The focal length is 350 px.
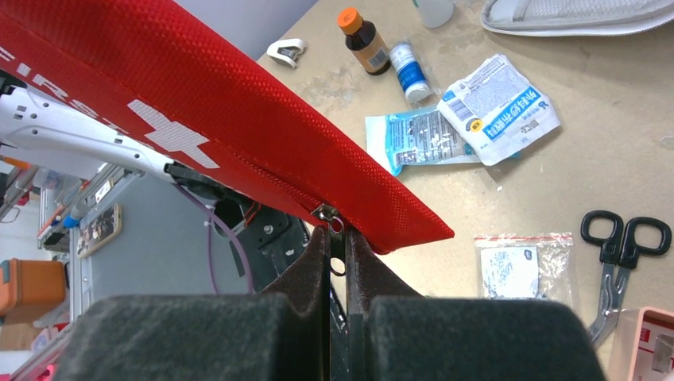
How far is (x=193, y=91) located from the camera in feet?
0.305

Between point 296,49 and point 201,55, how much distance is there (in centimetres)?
55.4

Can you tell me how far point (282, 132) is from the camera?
0.104m

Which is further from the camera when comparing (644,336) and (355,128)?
(355,128)

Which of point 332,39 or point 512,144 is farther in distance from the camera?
point 332,39

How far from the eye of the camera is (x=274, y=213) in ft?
1.687

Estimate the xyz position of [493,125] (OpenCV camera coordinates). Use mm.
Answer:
(163, -77, 373)

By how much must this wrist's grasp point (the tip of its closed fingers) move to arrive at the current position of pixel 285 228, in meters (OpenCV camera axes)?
(-0.081, 0.031, 0.347)

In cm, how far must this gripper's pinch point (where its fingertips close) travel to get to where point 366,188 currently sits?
3.7

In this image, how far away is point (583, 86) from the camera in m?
0.358

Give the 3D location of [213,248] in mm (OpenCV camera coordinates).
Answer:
(-213, 85, 565)

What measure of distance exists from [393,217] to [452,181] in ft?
0.977

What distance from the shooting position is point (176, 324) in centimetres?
3.3

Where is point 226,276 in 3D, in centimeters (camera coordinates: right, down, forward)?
(-18.1, 12.4, 53.1)

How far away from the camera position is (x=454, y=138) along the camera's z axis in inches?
15.66

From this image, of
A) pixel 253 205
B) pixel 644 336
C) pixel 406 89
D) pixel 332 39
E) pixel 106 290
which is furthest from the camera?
pixel 106 290

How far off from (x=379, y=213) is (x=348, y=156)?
26mm

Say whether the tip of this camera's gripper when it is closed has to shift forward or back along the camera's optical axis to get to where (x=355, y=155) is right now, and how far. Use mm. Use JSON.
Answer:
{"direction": "back", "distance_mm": 38}

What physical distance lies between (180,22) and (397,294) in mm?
85

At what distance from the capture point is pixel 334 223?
0.130m

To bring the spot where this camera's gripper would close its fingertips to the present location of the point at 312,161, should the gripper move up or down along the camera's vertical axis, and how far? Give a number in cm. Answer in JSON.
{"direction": "up", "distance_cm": 2.6}

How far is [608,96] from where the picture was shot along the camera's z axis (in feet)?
1.130

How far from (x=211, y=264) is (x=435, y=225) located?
1.660 ft

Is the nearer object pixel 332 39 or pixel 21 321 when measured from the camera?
pixel 332 39

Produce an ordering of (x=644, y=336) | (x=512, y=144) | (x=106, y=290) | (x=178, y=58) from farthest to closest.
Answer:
(x=106, y=290) > (x=512, y=144) > (x=644, y=336) > (x=178, y=58)

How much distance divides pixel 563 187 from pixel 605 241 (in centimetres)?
6.2

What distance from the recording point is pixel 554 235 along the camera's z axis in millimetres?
334
